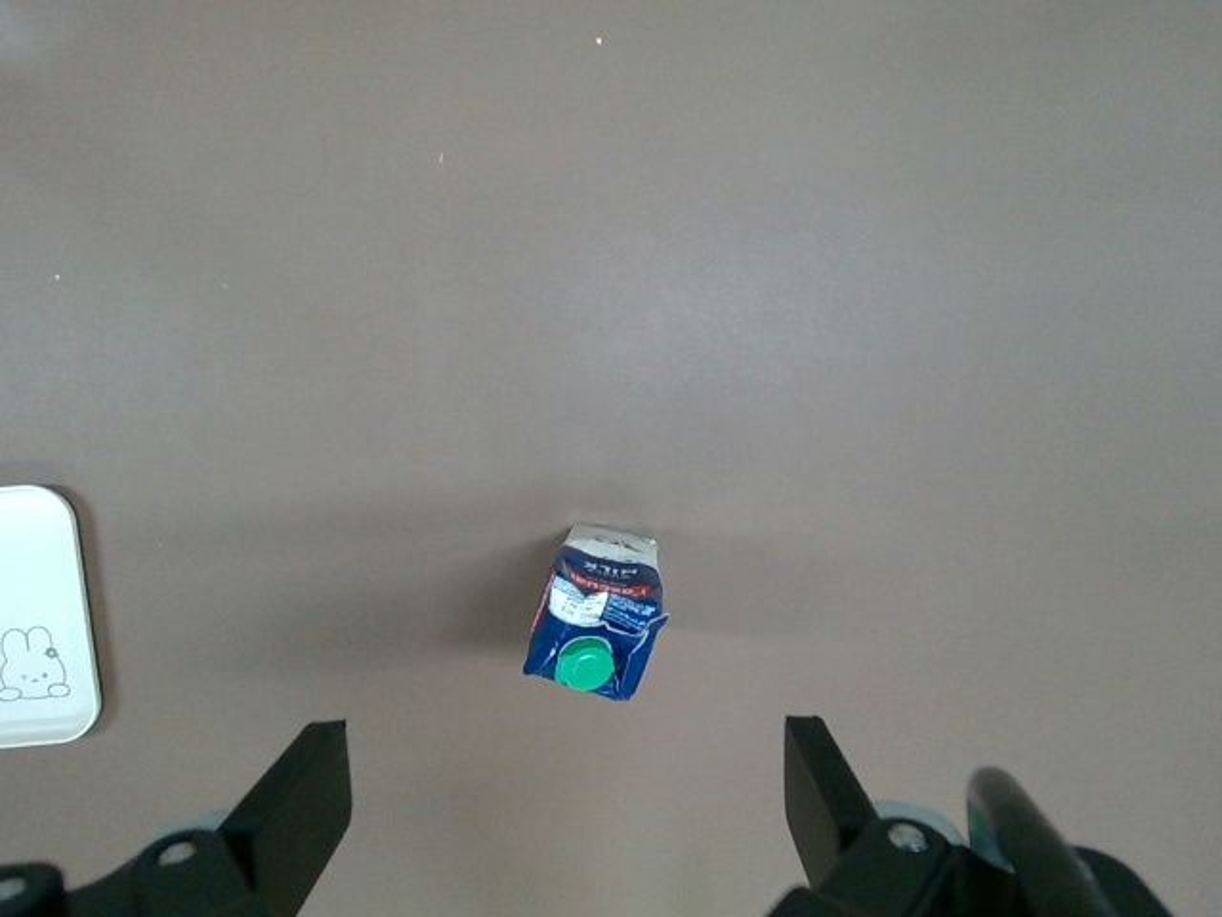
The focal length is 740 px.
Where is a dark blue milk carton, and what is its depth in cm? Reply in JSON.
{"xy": [600, 619], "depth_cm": 42.4}
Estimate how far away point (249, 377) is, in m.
0.604
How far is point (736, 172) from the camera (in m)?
0.594
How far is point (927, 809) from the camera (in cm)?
65.1
